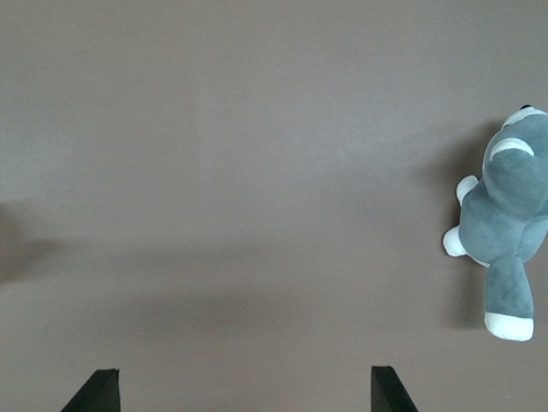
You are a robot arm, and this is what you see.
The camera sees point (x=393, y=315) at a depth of 23.7 inches.
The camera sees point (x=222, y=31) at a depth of 23.3 inches.
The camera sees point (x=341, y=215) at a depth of 23.6 inches.
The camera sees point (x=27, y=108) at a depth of 24.0 inches.
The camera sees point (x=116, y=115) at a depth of 23.8 inches.
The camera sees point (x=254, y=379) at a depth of 24.3 inches.
